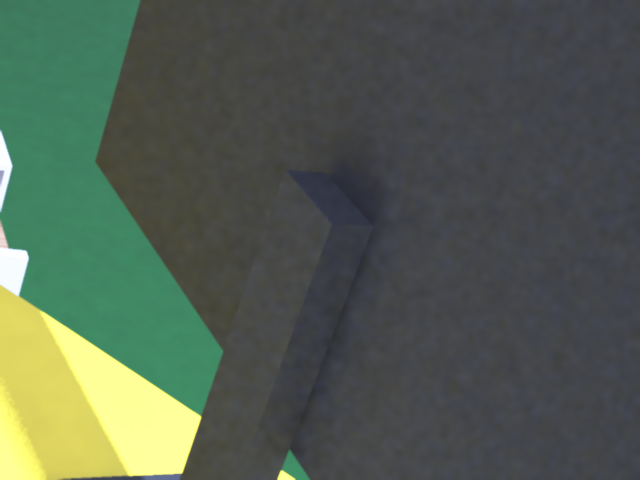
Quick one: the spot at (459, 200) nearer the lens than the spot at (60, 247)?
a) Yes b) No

a) Yes

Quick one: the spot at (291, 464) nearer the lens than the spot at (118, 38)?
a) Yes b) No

a) Yes

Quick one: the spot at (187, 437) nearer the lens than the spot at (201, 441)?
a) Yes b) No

b) No

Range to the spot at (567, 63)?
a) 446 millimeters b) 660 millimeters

b) 660 millimeters

